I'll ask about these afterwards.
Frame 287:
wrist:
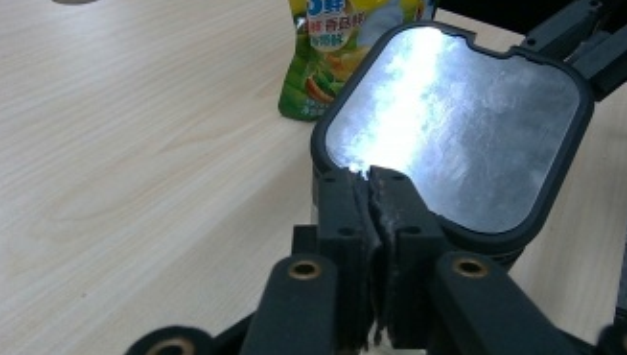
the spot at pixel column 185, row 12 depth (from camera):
42 centimeters.
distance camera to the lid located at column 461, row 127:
14 centimeters.
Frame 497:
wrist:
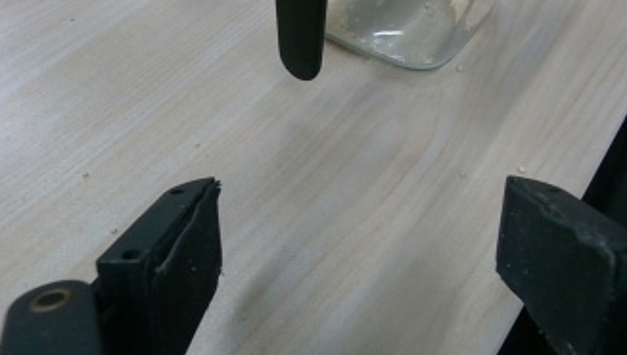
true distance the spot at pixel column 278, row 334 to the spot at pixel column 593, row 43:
17 centimeters.
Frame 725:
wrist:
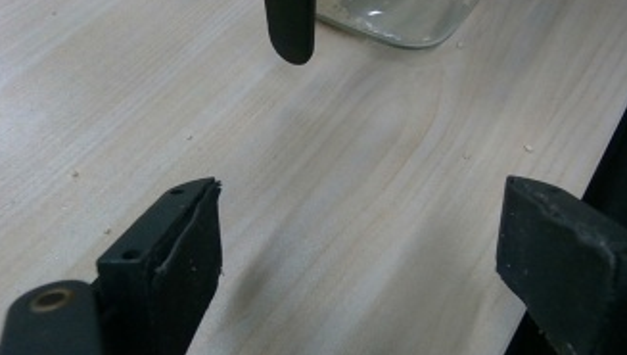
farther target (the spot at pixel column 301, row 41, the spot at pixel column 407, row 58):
The spot at pixel column 407, row 58.
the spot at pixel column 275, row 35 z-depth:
13 centimeters.
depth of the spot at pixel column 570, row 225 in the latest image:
7 centimeters.
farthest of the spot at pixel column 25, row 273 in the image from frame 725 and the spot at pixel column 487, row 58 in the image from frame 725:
The spot at pixel column 487, row 58 in the image from frame 725.
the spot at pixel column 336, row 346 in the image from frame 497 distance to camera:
11 centimeters.
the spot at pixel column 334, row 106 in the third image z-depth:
15 centimeters.
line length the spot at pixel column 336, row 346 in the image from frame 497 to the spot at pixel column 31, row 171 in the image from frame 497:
12 centimeters.
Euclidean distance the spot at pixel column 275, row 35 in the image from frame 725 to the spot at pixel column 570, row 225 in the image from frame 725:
9 centimeters.
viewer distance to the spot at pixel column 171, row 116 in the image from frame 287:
29 centimeters.
